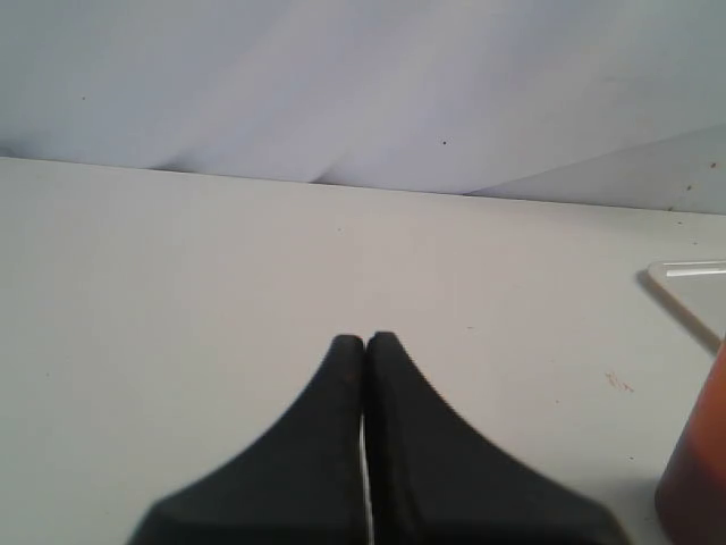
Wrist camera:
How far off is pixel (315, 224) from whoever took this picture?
24.2 in.

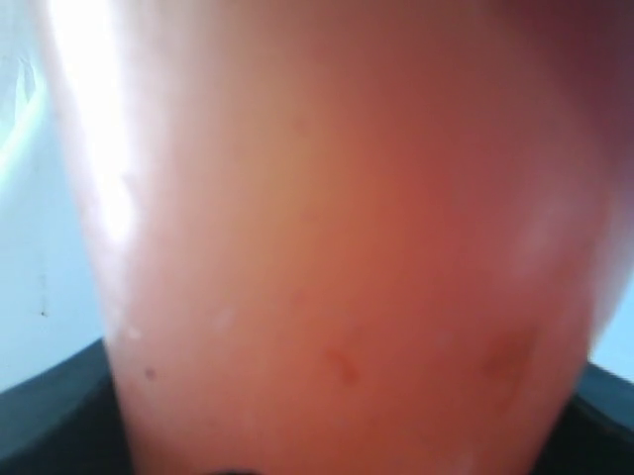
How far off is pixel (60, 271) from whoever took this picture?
13.1 in.

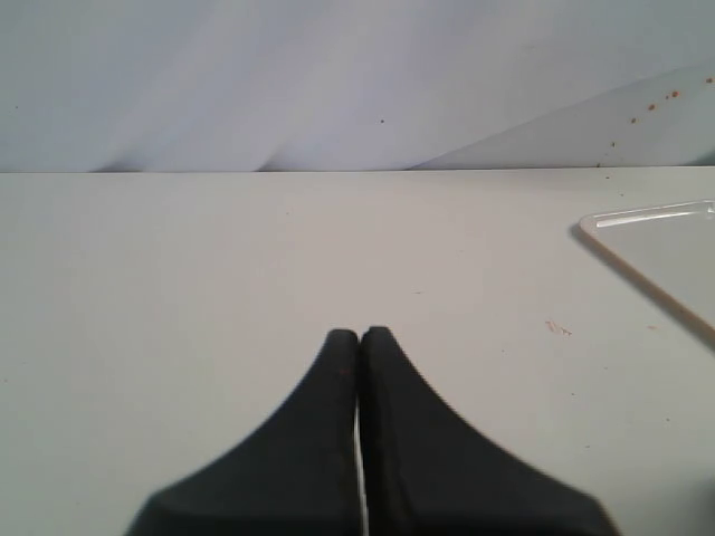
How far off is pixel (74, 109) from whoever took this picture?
25.8 in.

